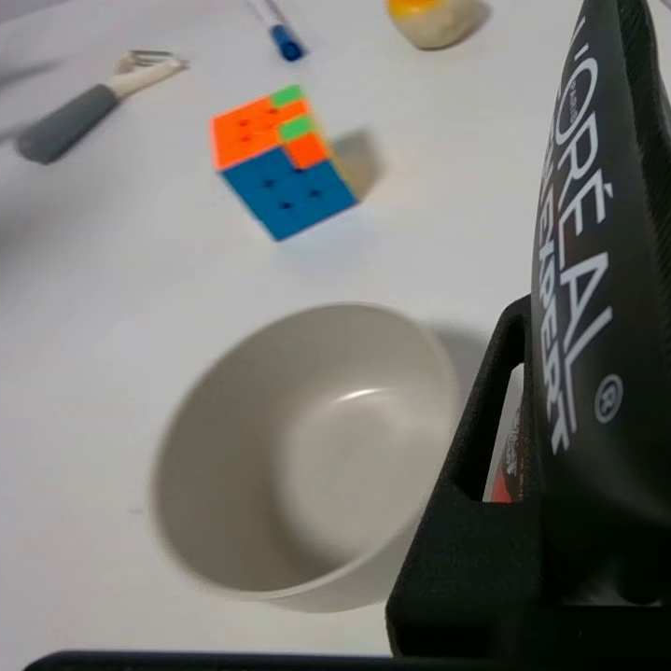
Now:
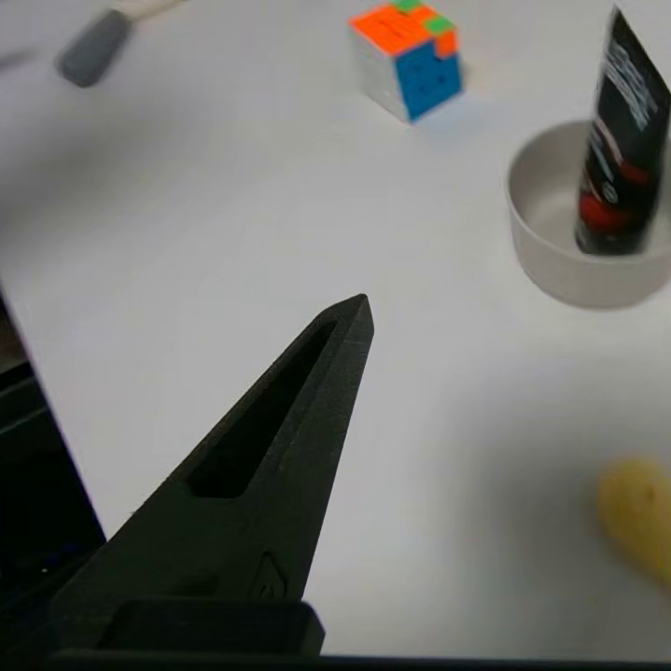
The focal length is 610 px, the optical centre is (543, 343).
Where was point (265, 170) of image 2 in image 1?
[110, 284]
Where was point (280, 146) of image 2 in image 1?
[142, 256]
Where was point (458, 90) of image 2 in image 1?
[353, 201]
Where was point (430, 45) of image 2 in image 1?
[279, 154]
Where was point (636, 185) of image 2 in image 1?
hidden
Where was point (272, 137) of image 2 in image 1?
[143, 243]
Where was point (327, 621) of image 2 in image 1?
out of view
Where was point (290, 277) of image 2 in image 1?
[34, 435]
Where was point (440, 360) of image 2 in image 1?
[94, 610]
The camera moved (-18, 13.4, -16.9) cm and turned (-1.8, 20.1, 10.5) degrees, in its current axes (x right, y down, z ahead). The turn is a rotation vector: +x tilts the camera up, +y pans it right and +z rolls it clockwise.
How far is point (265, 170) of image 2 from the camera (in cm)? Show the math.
In image 1: (110, 284)
Lens distortion: small
Without the rotation = (110, 284) rotated by (1.8, -20.1, -10.5) degrees = (-352, 375)
Shift in x = -352 - 265 = -617 px
Pixels from centre = -352 - 543 = -895 px
Depth = (focal length * move right - pixels from centre * move ahead) / shift = (610 * (-18) - (-895) * (-16.9)) / (-617) = (-10980 - 15125.5) / (-617) = -26105.5 / (-617) = 42.3 cm
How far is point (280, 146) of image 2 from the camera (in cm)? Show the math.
In image 1: (142, 256)
Lens distortion: small
Without the rotation = (142, 256) rotated by (1.8, -20.1, -10.5) degrees = (-299, 327)
Shift in x = -299 - 280 = -579 px
Pixels from centre = -299 - 543 = -842 px
Depth = (focal length * move right - pixels from centre * move ahead) / shift = (610 * (-18) - (-842) * (-16.9)) / (-579) = (-10980 - 14229.8) / (-579) = -25209.8 / (-579) = 43.5 cm
